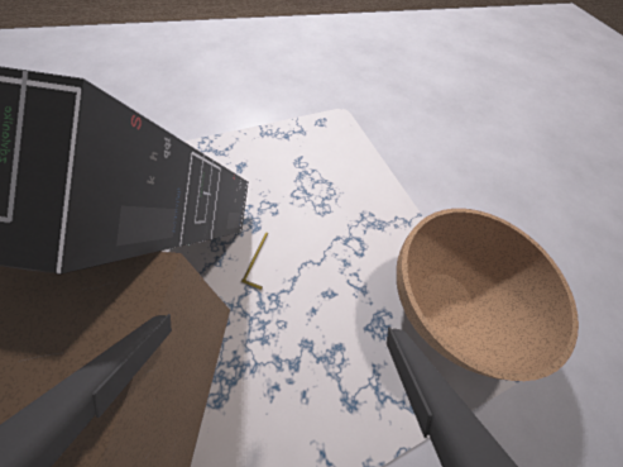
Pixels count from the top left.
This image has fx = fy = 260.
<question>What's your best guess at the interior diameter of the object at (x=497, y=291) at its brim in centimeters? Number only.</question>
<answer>11</answer>
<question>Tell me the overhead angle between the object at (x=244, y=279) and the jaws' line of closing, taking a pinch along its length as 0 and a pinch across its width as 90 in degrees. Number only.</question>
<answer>74</answer>
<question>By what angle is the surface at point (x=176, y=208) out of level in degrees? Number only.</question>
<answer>90</answer>
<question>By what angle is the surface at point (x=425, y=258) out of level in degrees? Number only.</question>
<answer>43</answer>
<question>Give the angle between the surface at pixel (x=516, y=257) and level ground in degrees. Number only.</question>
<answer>72</answer>
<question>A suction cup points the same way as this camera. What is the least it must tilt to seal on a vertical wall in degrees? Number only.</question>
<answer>62</answer>
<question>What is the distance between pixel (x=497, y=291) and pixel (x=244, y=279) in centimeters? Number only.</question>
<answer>22</answer>
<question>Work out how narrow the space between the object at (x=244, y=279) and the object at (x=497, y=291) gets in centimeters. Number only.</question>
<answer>11</answer>
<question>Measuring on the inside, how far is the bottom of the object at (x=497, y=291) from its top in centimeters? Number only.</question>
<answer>5</answer>
